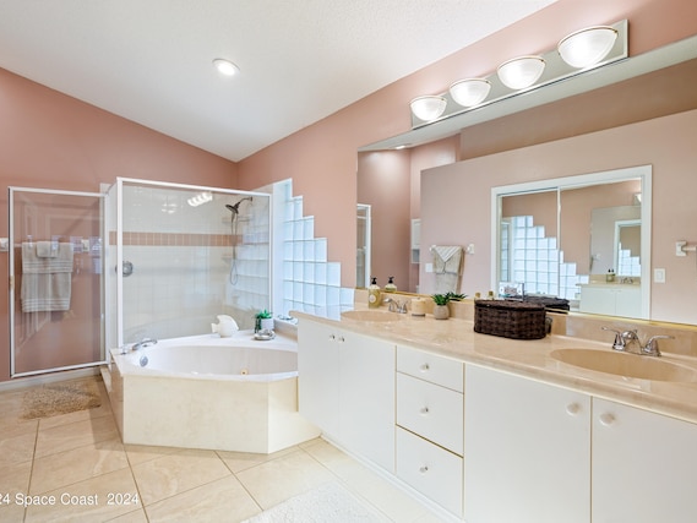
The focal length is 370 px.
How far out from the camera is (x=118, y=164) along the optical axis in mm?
3900

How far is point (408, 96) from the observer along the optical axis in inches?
93.7

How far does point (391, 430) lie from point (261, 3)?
7.61ft

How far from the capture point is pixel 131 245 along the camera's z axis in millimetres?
3242

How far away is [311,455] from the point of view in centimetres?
231

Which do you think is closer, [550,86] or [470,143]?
[550,86]

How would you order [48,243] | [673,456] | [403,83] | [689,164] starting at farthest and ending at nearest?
[48,243] → [403,83] → [689,164] → [673,456]

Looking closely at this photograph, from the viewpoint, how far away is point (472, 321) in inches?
78.9

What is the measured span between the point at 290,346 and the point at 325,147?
5.62 feet

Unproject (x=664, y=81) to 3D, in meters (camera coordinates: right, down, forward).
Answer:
(1.22, -0.70, 1.38)

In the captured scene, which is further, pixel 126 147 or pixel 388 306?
pixel 126 147

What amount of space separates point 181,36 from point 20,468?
2.80m

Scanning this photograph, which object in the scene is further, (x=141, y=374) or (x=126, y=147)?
(x=126, y=147)

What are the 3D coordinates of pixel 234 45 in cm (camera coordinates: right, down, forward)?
(-74, -140, 240)

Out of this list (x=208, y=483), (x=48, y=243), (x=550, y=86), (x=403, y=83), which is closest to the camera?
(x=550, y=86)

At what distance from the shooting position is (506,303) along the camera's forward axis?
1.73 metres

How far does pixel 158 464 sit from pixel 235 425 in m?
0.47

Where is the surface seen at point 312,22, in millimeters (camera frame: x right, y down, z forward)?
(-199, -1357, 2084)

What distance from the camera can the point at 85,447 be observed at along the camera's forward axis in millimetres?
2397

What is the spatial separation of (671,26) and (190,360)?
11.9 feet

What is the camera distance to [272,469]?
216 centimetres

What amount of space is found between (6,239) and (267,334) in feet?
8.13

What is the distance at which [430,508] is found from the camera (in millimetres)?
1581
